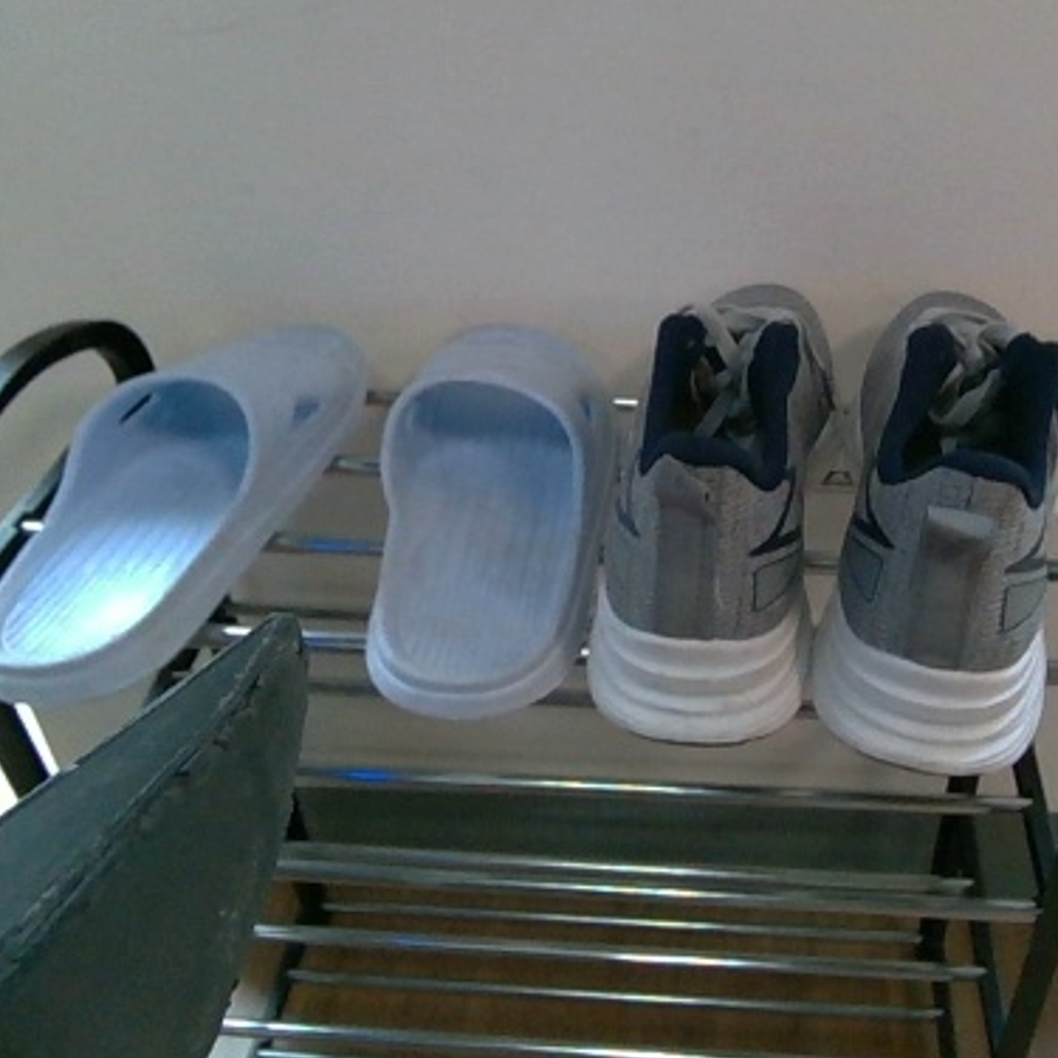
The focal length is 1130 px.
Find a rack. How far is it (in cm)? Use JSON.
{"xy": [774, 943], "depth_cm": 81.1}
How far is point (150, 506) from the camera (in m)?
0.449
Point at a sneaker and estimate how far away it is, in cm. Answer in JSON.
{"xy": [698, 647], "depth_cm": 40.0}
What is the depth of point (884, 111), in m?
0.521
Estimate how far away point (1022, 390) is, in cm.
39.5
